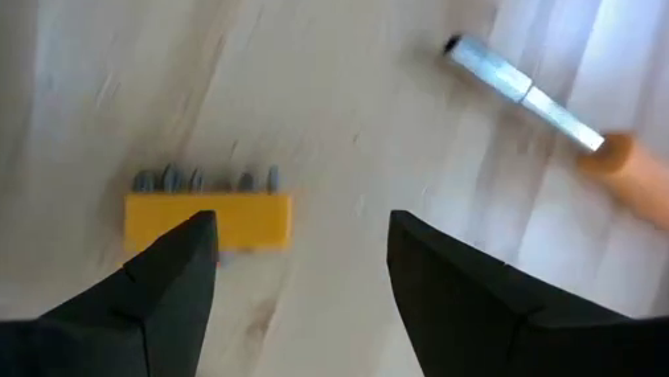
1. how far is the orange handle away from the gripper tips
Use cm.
approx. 15.0 cm
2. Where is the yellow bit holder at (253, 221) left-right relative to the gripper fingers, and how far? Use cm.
left: 1.6 cm
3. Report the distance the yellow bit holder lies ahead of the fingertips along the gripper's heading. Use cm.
approx. 1.6 cm
